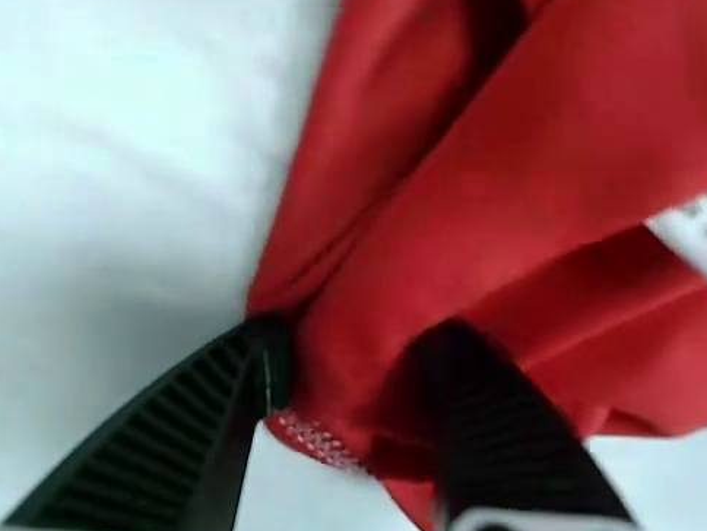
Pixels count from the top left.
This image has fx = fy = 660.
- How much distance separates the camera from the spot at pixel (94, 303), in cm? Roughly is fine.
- about 11 cm
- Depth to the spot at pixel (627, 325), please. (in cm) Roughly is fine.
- about 13 cm
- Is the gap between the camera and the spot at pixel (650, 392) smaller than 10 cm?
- no
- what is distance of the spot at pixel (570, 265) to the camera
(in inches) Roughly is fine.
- about 5 in
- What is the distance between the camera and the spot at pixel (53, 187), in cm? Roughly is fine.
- about 9 cm
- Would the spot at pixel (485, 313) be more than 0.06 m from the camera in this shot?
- yes
